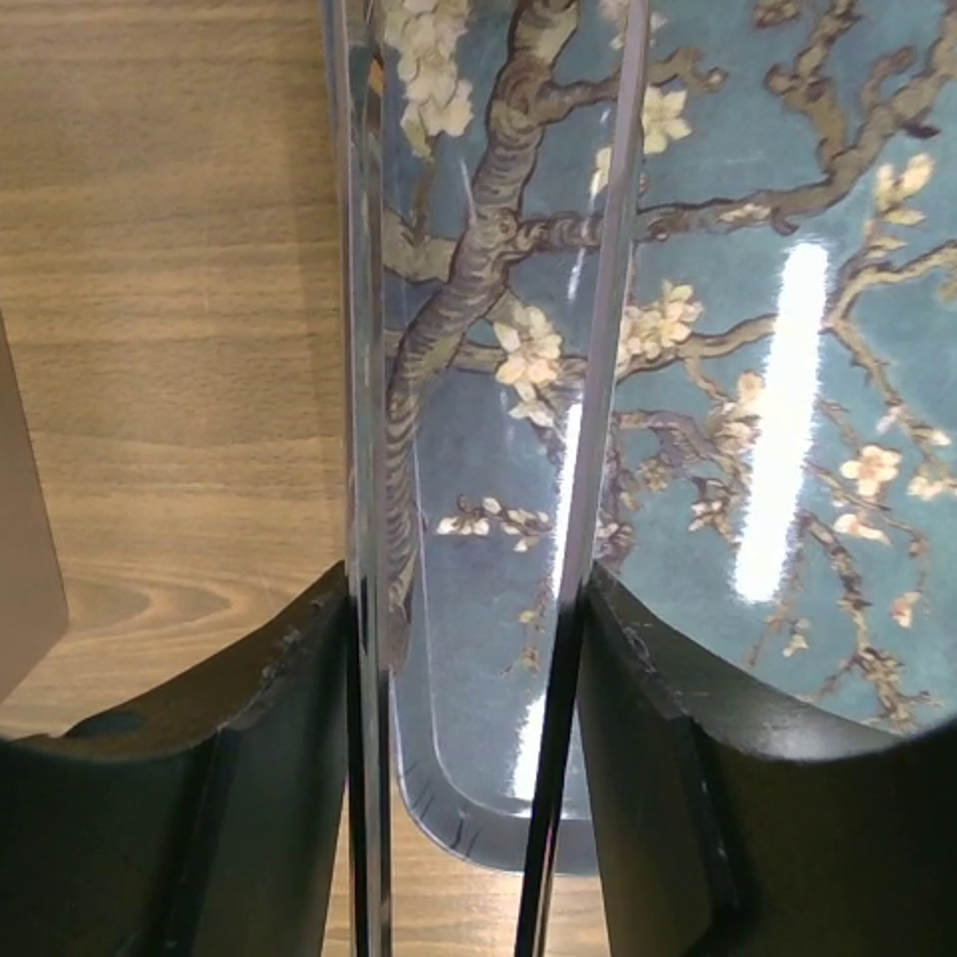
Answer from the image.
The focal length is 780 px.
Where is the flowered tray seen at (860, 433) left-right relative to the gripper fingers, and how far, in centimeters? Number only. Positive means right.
+11.0

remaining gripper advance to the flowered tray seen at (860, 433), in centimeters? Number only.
6.8

